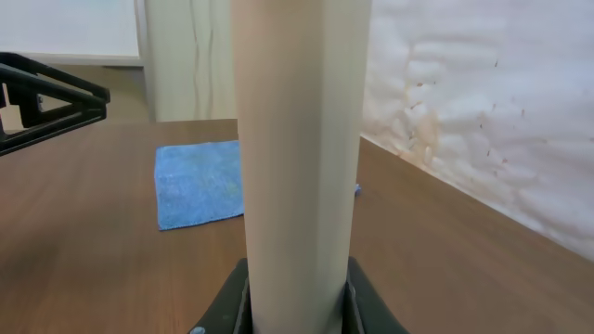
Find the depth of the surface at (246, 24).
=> 55 mm
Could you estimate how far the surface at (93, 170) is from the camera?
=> 527 mm
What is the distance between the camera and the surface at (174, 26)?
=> 1519 mm
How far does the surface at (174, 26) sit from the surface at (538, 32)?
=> 1544 mm
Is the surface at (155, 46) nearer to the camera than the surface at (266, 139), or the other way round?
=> The surface at (266, 139)
